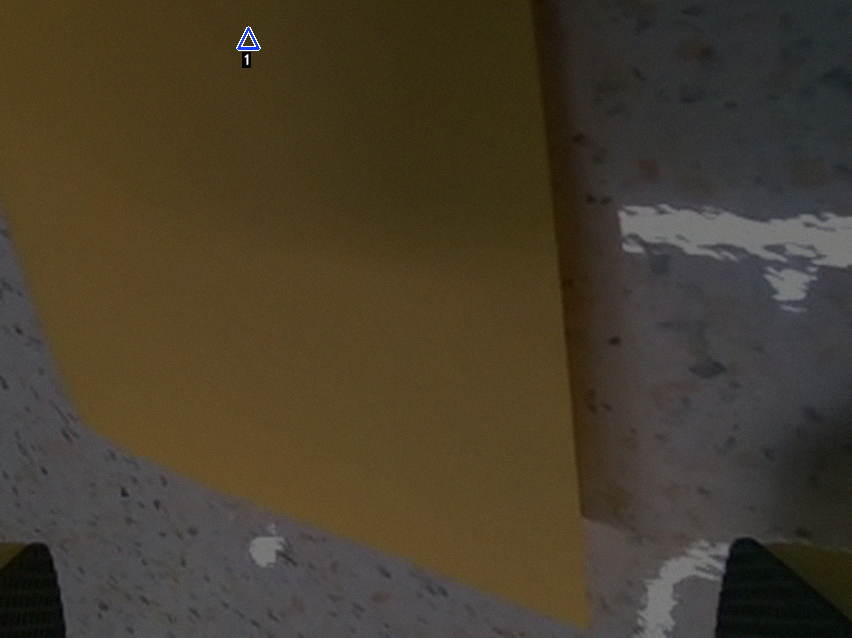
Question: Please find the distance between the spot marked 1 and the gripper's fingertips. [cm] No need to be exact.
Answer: 6 cm.

